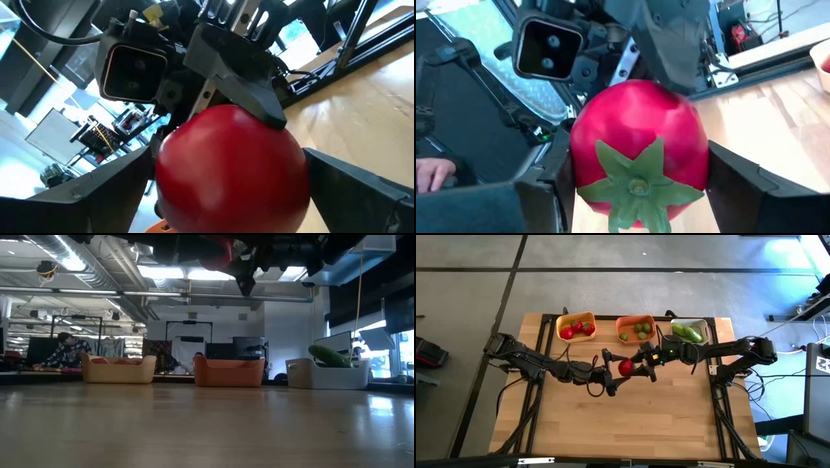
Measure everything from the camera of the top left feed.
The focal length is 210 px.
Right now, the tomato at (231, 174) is 29 millimeters from the gripper tips.
